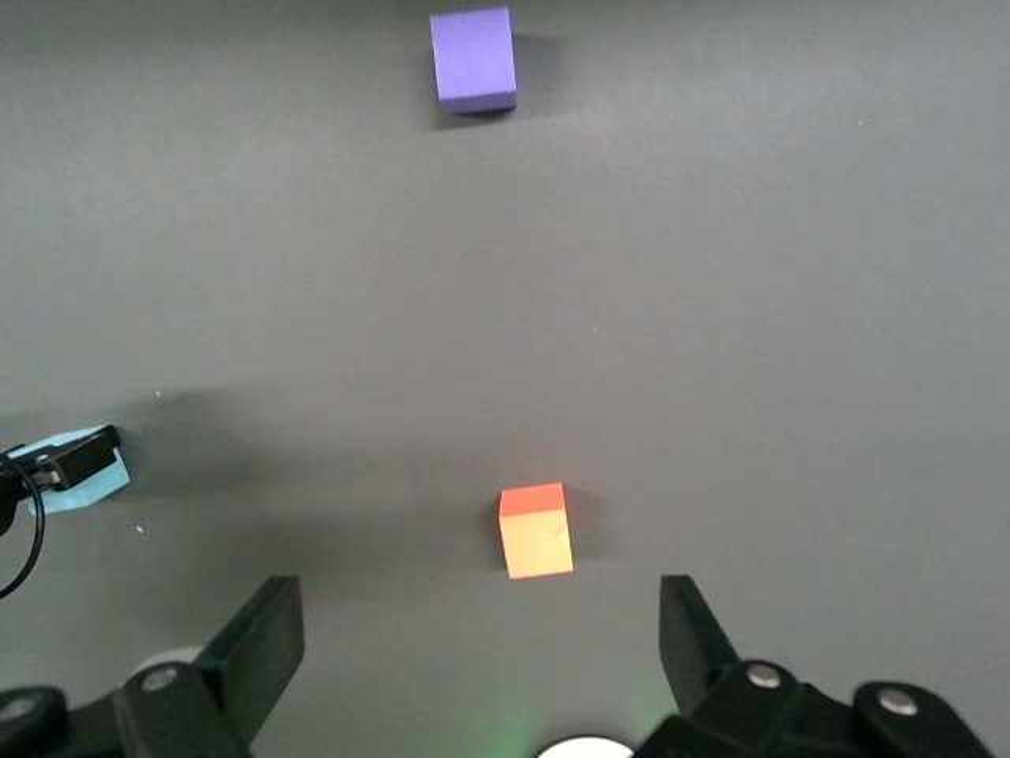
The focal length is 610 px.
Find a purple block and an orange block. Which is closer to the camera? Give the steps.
Purple block: at (474, 59), depth: about 47.2 cm
Orange block: at (535, 532), depth: about 55.6 cm
Compare the depths: 47.2 < 55.6
Answer: purple block
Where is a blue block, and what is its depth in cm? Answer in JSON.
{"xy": [90, 490], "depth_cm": 56.8}
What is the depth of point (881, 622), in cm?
62.9
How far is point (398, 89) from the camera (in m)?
0.527
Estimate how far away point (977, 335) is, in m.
0.558
